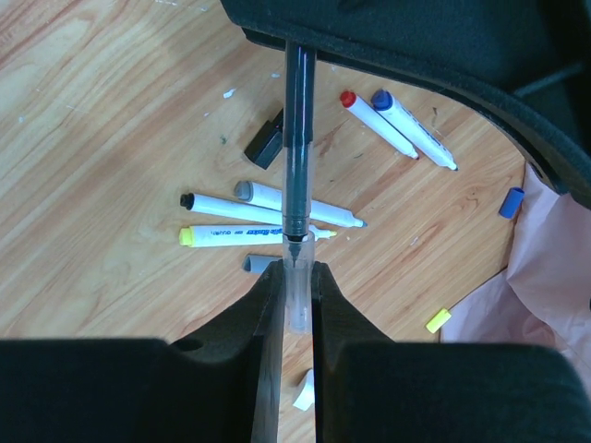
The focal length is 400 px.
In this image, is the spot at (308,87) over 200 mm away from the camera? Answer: No
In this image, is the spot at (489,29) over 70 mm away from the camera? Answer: Yes
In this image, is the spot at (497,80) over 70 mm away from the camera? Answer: Yes
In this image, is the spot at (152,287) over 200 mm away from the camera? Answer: Yes
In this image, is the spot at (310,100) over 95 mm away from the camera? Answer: Yes
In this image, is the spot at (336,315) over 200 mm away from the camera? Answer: No
